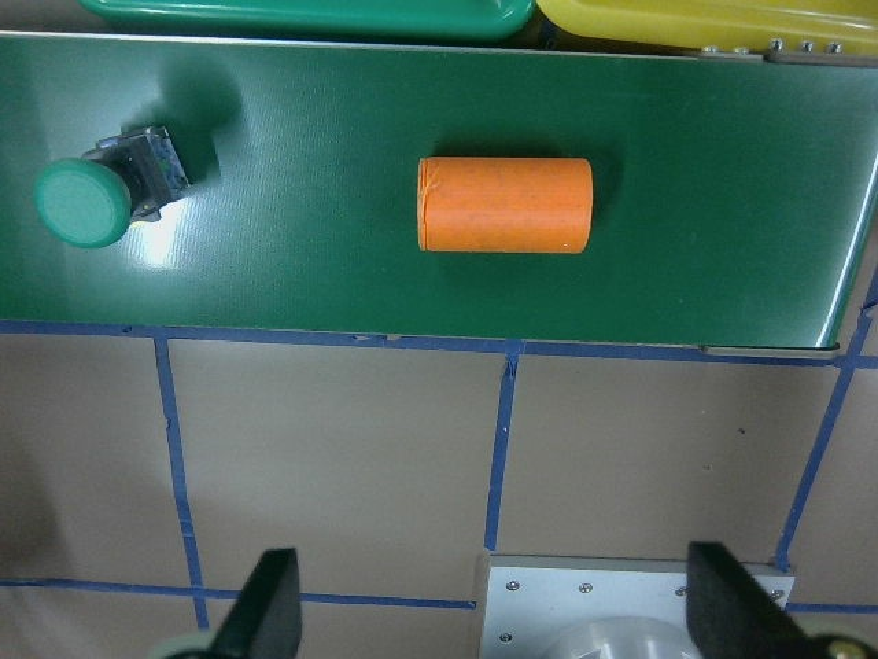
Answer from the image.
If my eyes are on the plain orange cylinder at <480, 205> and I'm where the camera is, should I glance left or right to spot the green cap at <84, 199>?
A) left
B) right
A
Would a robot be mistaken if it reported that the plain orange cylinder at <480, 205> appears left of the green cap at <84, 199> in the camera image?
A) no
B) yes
B
